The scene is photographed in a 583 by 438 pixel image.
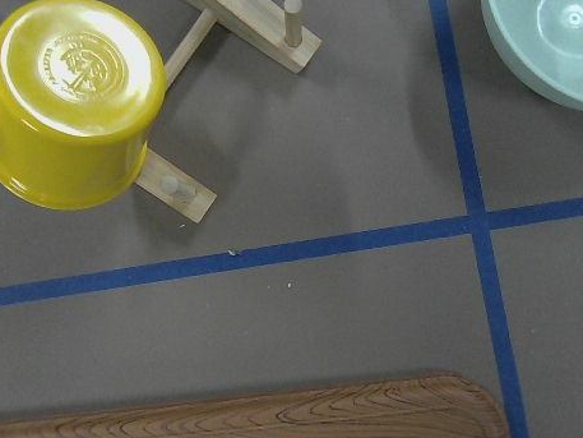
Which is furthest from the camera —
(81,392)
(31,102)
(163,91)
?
(81,392)

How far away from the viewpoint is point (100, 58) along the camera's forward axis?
0.233 meters

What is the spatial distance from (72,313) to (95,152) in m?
0.131

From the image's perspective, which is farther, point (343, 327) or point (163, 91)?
point (343, 327)

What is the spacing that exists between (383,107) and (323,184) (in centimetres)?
5.5

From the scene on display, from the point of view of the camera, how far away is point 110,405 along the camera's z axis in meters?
0.323

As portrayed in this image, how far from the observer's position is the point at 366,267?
12.88 inches

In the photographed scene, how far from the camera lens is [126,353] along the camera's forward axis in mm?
325

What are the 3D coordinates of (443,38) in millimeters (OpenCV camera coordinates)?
(86, -102, 333)

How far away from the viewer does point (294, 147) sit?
0.332 metres

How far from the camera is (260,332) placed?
0.325 m

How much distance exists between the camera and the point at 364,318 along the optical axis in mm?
325

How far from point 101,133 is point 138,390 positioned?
0.159 metres

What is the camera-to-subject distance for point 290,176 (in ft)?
1.086

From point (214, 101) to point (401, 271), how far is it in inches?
5.55

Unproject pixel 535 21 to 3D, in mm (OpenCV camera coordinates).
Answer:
(134, -109, 323)

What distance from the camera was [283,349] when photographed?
0.324 meters

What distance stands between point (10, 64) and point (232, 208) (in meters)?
0.143

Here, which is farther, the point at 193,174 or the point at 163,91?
the point at 193,174

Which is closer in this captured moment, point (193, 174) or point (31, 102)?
point (31, 102)

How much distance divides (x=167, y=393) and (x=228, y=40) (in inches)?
7.85

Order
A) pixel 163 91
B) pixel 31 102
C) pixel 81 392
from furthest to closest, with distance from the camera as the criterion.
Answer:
pixel 81 392
pixel 163 91
pixel 31 102

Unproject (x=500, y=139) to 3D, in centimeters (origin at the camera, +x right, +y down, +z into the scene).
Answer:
(11.7, -4.4, 33.0)
